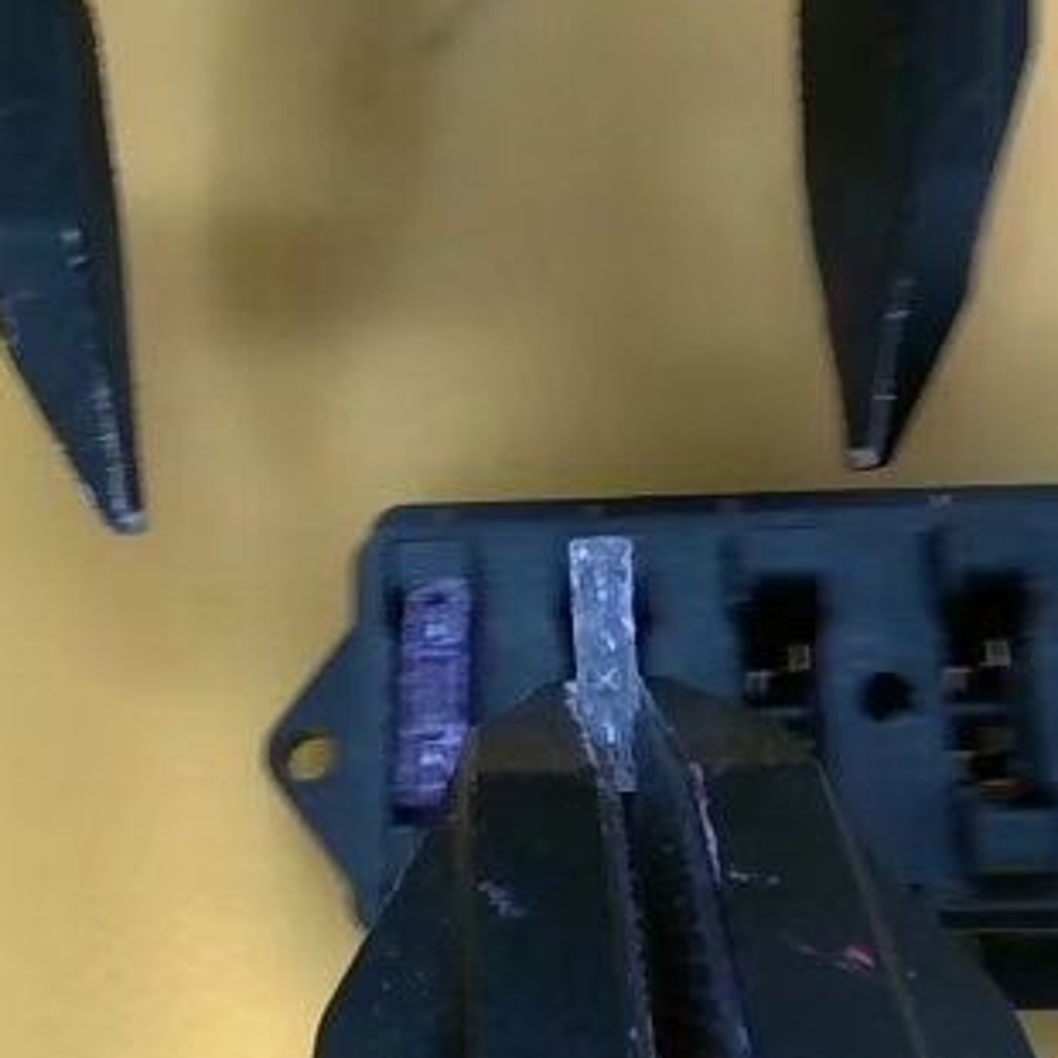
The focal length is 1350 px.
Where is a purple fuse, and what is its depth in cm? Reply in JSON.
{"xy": [438, 609], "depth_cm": 11.4}
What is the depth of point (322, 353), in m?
0.15
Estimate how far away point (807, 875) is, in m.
0.07
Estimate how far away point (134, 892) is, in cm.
13.5
